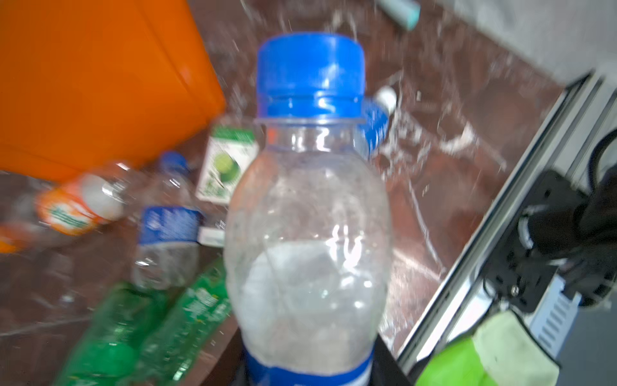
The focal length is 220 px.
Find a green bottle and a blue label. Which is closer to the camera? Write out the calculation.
Green bottle: at (170, 349), depth ≈ 20.2 cm
Blue label: at (168, 223), depth ≈ 24.8 cm
Compare the depths: 20.2 < 24.8
Answer: green bottle
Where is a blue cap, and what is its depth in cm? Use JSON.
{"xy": [172, 162], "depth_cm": 28.2}
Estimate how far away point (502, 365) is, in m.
0.251
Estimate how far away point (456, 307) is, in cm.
27.9
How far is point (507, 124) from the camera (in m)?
0.350
